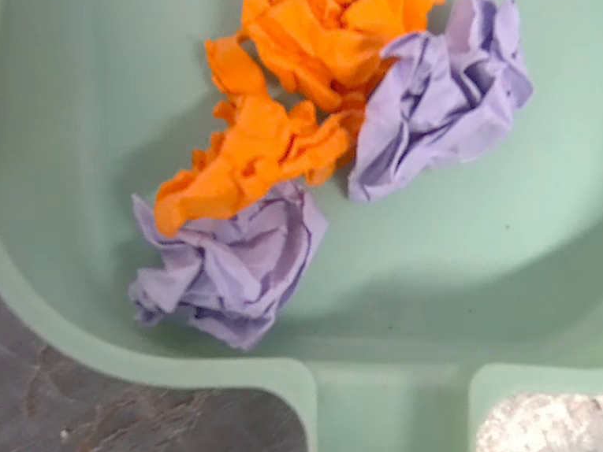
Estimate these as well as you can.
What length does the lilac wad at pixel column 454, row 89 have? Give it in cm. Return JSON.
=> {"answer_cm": 4.1}
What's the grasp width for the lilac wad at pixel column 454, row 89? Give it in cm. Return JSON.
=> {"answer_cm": 2.8}
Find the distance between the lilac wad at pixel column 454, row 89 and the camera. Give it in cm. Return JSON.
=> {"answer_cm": 10.3}
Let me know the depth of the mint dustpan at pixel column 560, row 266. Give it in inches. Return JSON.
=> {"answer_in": 4.8}
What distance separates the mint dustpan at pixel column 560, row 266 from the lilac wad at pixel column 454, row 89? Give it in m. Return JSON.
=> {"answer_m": 0.045}
